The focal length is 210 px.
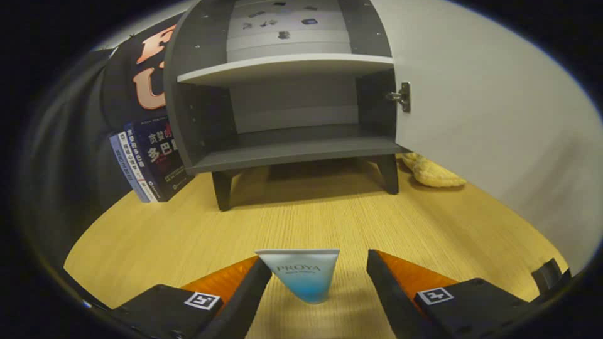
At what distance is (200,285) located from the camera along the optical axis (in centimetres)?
8.9

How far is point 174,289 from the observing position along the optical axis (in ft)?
0.236

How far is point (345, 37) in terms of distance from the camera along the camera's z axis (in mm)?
563

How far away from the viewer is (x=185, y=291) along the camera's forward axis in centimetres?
7.2

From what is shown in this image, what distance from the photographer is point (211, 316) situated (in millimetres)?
60

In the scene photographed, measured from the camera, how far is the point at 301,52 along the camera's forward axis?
0.579 meters

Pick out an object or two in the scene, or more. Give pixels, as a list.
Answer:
- cabinet (287, 110)
- tube (300, 274)
- wooden tabletop (318, 218)

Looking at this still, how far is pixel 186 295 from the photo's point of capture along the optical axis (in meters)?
0.069
